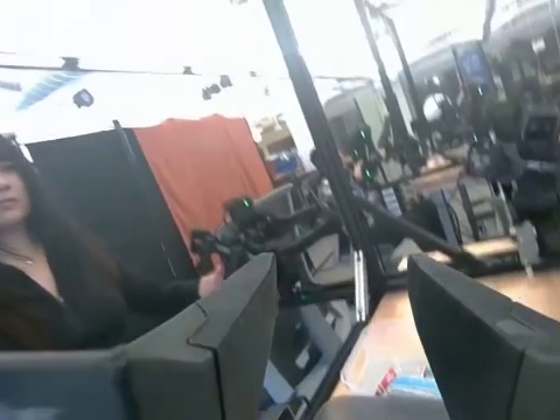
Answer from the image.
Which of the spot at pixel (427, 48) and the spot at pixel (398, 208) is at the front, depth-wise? spot at pixel (398, 208)
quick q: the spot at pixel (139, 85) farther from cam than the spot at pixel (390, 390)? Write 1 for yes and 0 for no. 1
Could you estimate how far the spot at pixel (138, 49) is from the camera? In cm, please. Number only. 347
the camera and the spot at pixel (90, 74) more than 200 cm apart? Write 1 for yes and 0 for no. 1
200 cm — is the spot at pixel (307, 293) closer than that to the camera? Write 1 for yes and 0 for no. 1
